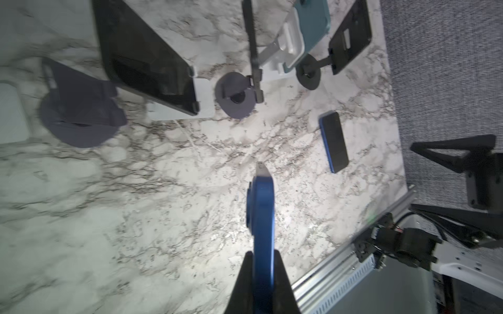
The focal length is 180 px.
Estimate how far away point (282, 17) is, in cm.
40.6
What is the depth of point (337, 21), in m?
0.491
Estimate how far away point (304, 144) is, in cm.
43.5
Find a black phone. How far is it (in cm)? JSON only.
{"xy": [331, 127], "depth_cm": 46.3}
